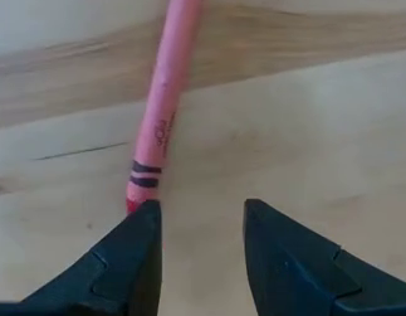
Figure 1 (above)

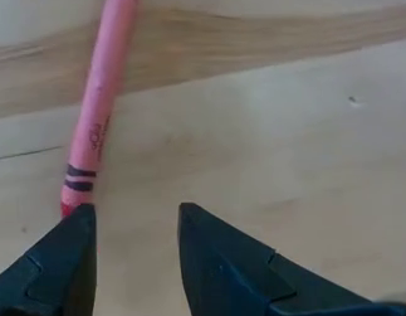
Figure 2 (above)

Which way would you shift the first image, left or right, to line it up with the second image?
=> Left.
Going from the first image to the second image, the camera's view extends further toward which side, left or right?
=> Right.
